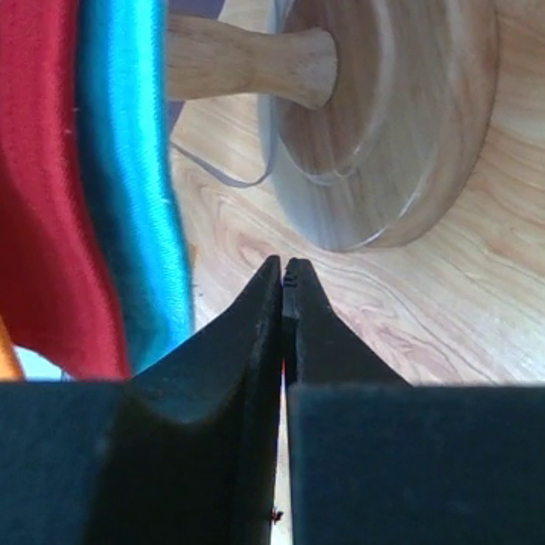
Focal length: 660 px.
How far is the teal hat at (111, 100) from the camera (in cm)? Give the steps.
Physical span: about 1.9 cm
Endpoints: (77, 102), (164, 98)
Span in pixels = sqrt((164 - 77)^2 + (102 - 98)^2) = 87 px
Depth = focal length * physical span / span in pixels = 660 * 1.9 / 87 = 14.4 cm
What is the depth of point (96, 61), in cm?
13.2
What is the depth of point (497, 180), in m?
0.230
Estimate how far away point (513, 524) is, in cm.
3.0
